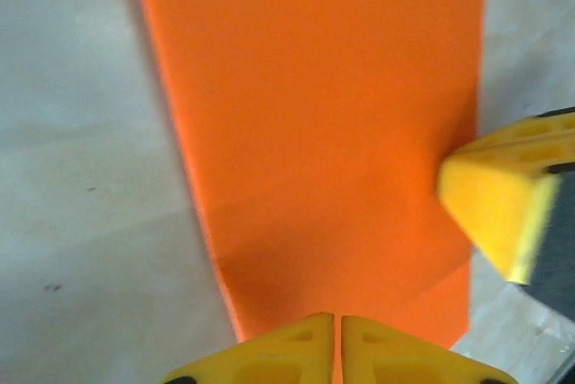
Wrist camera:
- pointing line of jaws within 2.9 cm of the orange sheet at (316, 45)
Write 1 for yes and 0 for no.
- 0
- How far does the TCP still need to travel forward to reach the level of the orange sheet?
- Approx. 2.4 cm.
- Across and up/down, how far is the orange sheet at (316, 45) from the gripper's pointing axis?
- 0.5 cm to the left, then 5.9 cm up.
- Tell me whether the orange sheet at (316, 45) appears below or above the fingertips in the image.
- Above.
